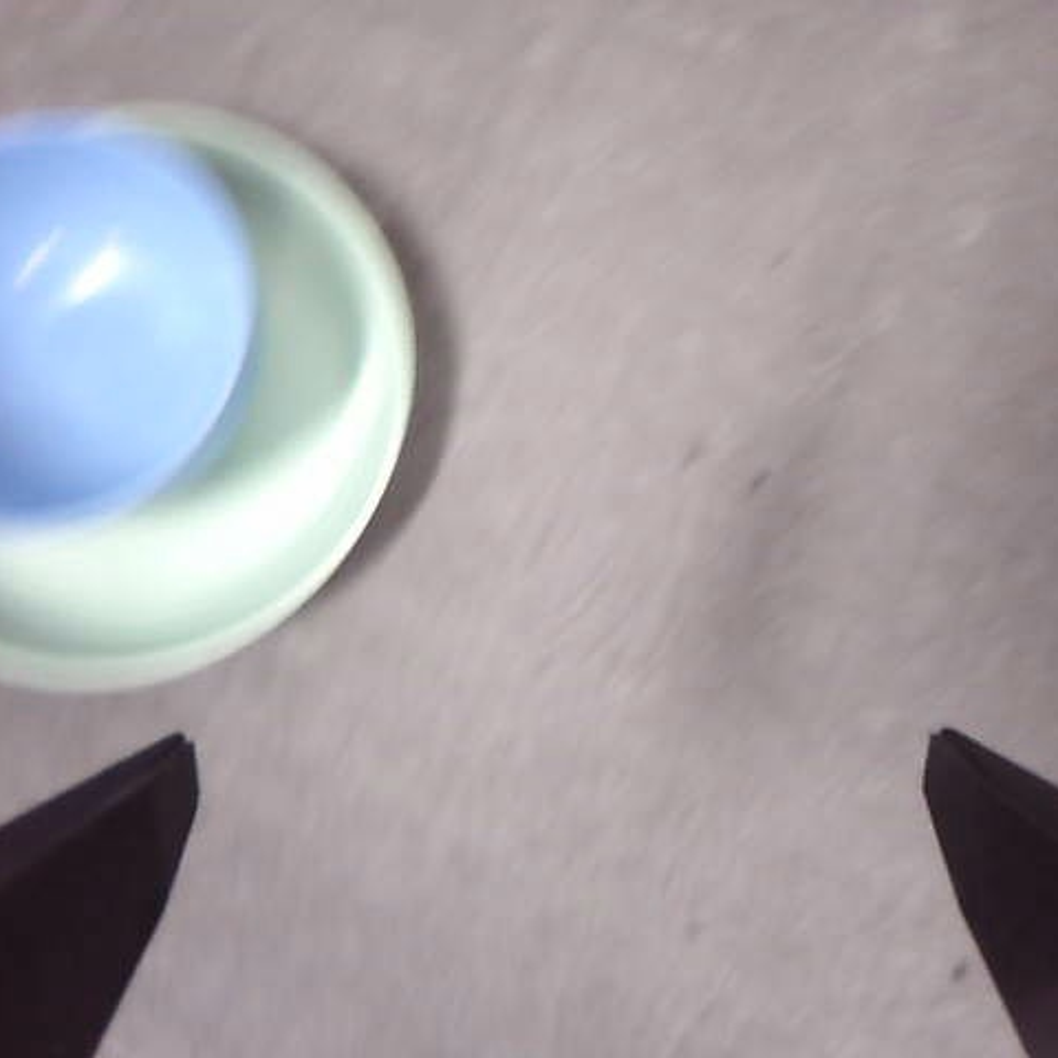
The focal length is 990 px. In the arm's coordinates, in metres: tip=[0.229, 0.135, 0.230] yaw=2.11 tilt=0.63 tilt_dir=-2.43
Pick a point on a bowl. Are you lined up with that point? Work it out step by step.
Bowl: at (42, 320)
Where the gripper would land if it went straight down: (637, 774)
Gap right in the image ~ -0.209 m
Gap up in the image ~ 0.157 m
Image right, in the arm's axes = (cos(yaw), sin(yaw)) = (cos(2.11), sin(2.11)) = (-0.513, 0.858)
Image up, in the arm's axes = (-sin(yaw), cos(yaw)) = (-0.858, -0.513)
Move = gap right * image right + gap up * image up = -0.209 * (-0.513, 0.858) + 0.157 * (-0.858, -0.513) = (-0.027, -0.260) m
New position = tip + move = (0.229, 0.135) + (-0.027, -0.260) = (0.202, -0.125) m
Length of the move = sqrt((-0.027)**2 + (-0.260)**2) = 0.261 m
Lined up (within 0.02 m)? 0.261 >= 0.02, so no
